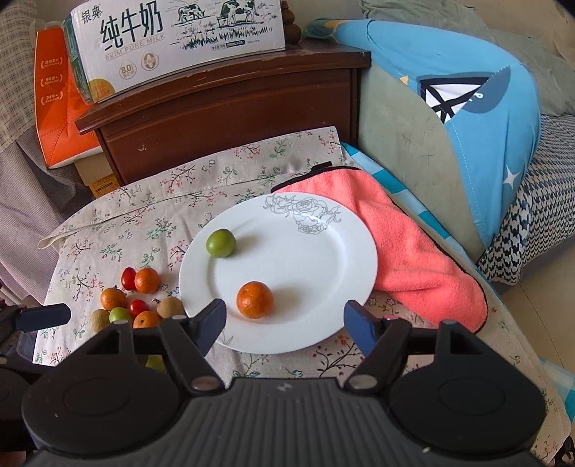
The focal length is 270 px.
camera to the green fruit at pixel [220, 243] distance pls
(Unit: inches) It's 10.9 inches away.
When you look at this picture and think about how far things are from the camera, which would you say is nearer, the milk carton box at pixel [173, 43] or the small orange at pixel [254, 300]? The small orange sits closer.
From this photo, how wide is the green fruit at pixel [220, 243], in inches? It measures about 1.3 inches.
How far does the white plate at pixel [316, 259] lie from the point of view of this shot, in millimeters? Looks like 271 millimeters.
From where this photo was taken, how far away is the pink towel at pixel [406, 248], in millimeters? Roughly 253 millimeters from the viewpoint.
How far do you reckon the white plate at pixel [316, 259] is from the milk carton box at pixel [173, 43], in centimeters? Roughly 39.4 centimeters in a straight line.
